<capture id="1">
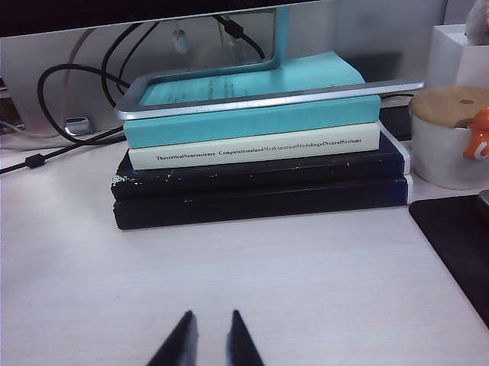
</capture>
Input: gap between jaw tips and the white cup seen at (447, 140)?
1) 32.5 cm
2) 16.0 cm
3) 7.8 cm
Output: 1)
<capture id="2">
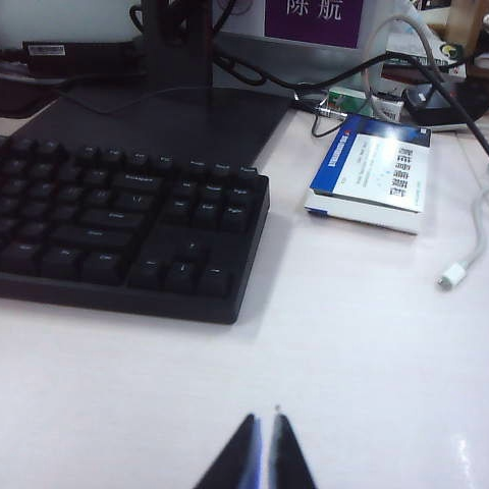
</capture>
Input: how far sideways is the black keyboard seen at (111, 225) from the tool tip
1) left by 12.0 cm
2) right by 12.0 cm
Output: 1)
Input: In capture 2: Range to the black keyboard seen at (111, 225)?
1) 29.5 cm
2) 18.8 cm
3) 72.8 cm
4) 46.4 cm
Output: 1)
